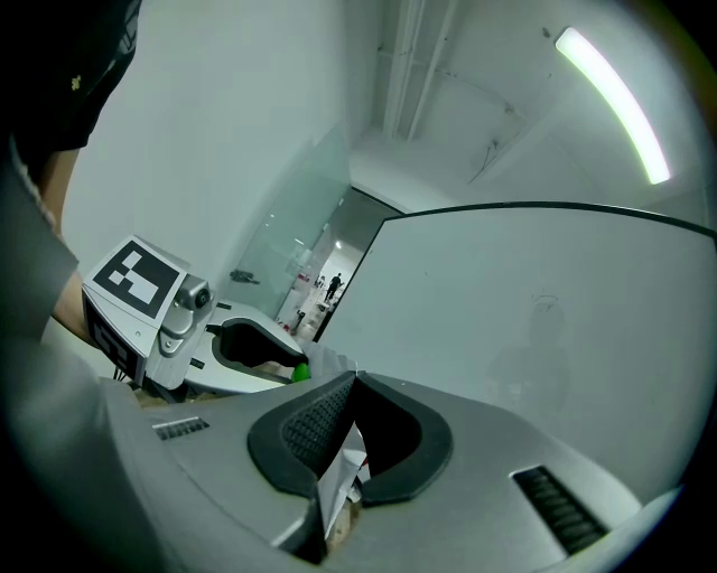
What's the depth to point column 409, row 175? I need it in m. 1.84 m
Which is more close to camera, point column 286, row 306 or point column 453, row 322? point column 453, row 322
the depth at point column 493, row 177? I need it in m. 1.70 m
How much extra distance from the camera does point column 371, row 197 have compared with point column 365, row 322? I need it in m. 1.22 m
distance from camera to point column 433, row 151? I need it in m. 1.88 m
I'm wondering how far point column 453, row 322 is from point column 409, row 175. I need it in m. 2.10 m
